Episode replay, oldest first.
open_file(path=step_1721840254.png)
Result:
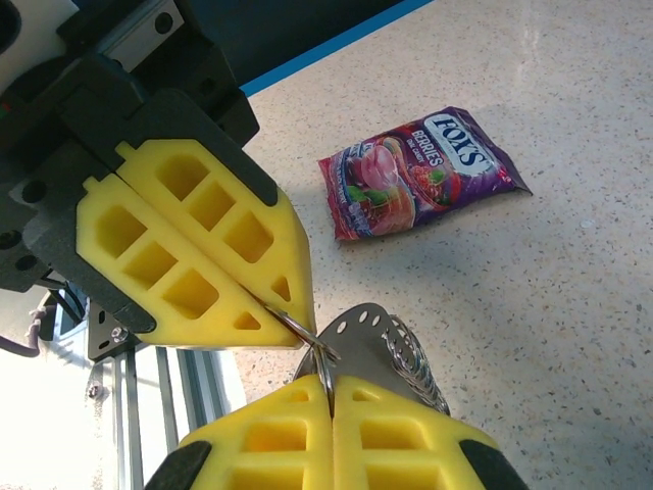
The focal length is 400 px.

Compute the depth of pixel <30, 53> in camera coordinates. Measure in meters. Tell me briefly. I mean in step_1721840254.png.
Somewhere near 0.102 metres.
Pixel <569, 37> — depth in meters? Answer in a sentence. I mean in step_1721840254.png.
The depth is 0.445 metres.
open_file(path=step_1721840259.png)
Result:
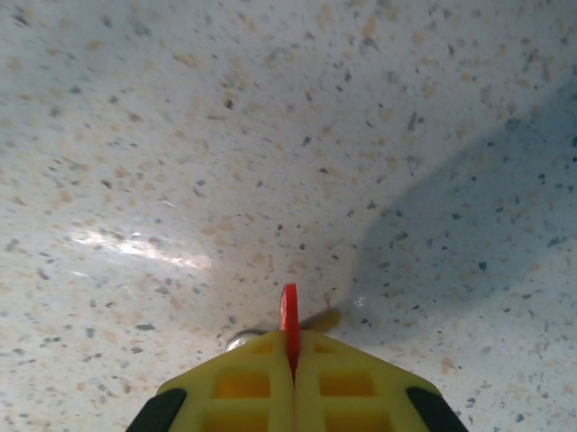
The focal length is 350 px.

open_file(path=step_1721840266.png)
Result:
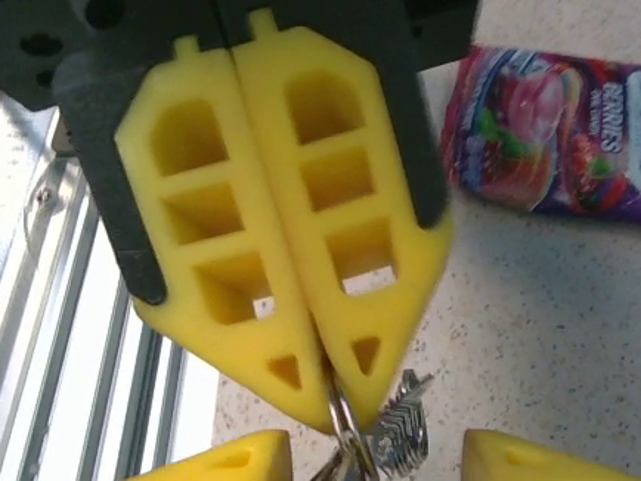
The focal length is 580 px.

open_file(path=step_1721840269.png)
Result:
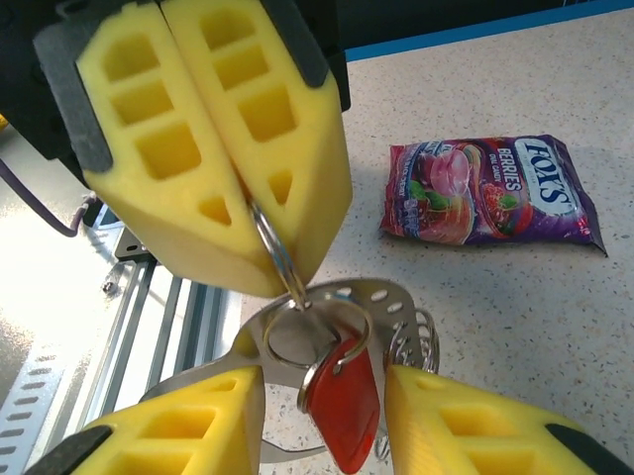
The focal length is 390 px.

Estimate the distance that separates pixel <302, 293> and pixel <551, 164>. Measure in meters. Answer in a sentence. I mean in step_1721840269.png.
They're about 0.317 metres apart.
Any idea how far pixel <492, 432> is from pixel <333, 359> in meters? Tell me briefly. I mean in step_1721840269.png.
Estimated: 0.036 metres.
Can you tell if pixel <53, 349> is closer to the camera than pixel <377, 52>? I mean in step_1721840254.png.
Yes
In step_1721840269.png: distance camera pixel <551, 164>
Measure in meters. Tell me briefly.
Somewhere near 0.313 metres.
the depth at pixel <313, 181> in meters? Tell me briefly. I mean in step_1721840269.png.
Close to 0.070 metres.
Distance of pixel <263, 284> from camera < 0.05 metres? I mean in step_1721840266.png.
No
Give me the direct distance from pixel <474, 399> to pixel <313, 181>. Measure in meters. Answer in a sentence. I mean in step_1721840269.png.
It comes to 0.050 metres.
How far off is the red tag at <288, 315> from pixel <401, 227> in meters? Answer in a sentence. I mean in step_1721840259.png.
That's roughly 0.039 metres.
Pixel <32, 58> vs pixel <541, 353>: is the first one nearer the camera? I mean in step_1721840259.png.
Yes
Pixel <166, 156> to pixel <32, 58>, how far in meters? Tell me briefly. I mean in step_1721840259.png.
Roughly 0.040 metres.
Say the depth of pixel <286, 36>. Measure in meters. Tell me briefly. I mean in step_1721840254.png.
Depth: 0.636 metres.
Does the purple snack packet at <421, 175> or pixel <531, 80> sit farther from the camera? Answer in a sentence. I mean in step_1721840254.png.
Pixel <531, 80> is the farther one.
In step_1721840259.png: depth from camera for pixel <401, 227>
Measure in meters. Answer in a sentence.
The camera is 0.099 metres from pixel <401, 227>.
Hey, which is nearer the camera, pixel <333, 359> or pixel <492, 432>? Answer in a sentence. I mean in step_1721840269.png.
It looks like pixel <492, 432> is nearer.
